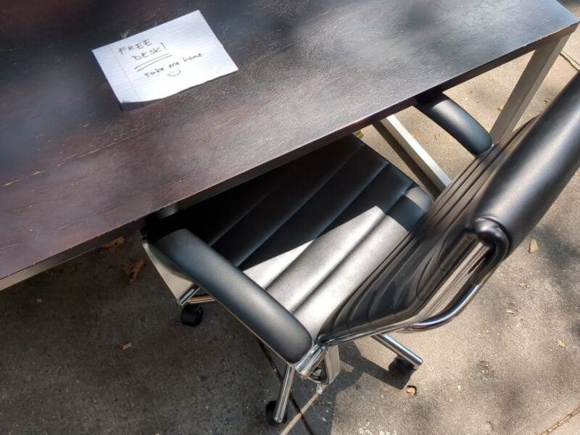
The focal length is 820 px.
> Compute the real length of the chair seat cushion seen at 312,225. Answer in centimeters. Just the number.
55.2
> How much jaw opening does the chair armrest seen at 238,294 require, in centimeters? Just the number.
6.4
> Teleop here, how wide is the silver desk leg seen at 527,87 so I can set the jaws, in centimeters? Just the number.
5.0
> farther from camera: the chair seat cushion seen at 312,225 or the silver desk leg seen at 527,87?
silver desk leg
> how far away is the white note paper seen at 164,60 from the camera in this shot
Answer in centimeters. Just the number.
162.6
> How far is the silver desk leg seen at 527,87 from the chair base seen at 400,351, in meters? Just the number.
0.717
